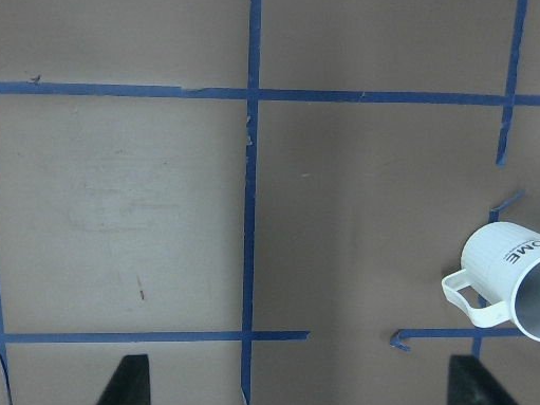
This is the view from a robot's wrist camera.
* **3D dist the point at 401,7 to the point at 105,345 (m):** 0.422
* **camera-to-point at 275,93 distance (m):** 0.440
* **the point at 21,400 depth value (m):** 0.488
